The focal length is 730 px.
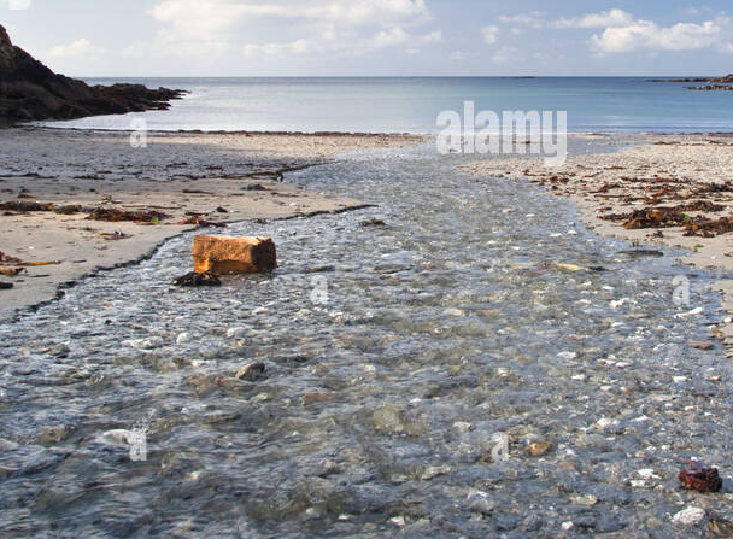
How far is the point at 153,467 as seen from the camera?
6.45 meters

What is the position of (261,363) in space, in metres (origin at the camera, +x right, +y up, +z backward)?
(-1.10, -1.01, -8.67)

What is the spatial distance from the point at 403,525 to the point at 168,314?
641 cm

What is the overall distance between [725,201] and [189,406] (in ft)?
57.5

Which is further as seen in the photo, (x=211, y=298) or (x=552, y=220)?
(x=552, y=220)

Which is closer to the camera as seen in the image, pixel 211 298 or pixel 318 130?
pixel 211 298

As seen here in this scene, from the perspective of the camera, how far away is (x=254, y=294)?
11.9 metres

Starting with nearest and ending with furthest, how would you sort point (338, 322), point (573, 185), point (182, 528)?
point (182, 528) < point (338, 322) < point (573, 185)

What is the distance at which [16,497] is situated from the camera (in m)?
6.10

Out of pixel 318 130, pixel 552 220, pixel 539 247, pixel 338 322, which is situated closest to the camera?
pixel 338 322

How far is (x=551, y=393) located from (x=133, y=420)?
13.0ft

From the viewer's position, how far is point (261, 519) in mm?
5534

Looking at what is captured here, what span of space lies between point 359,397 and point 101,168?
85.2ft

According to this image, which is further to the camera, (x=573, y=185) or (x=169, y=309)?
(x=573, y=185)

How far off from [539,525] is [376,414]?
2330 mm

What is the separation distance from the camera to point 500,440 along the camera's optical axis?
6.49m

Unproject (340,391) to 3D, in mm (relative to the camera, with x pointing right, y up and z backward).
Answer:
(-206, -1216, -7822)

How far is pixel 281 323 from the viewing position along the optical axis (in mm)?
10318

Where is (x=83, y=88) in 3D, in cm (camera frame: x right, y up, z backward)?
(-2562, 1715, -7255)

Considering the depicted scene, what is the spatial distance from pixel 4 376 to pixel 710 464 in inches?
279

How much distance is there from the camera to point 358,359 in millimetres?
8734

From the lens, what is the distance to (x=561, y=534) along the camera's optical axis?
16.5ft

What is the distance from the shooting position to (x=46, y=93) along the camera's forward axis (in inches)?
2577
